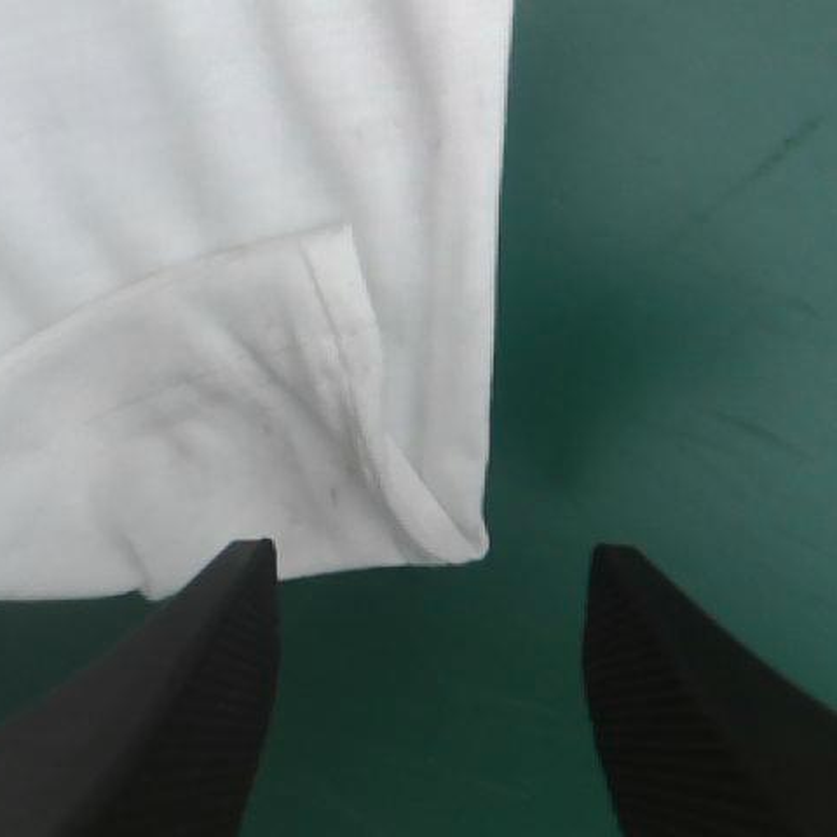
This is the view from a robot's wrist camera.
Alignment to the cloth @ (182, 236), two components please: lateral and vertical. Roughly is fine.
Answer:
left by 40 millimeters, then up by 46 millimeters
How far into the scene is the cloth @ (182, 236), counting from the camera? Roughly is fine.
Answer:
137 millimeters
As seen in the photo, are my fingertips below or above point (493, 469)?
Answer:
below
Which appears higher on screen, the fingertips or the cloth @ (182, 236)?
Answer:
the cloth @ (182, 236)
